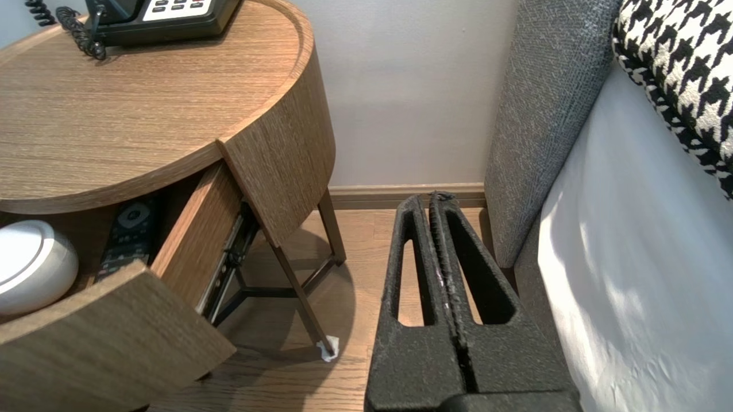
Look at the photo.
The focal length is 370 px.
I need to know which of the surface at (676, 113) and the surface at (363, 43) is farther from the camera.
surface at (363, 43)
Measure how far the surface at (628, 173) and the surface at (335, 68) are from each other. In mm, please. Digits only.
500
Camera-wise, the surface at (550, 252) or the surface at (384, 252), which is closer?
surface at (550, 252)
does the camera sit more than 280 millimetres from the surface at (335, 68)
yes
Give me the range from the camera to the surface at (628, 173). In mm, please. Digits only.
283
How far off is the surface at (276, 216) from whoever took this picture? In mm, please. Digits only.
378
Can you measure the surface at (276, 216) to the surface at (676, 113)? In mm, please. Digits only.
322
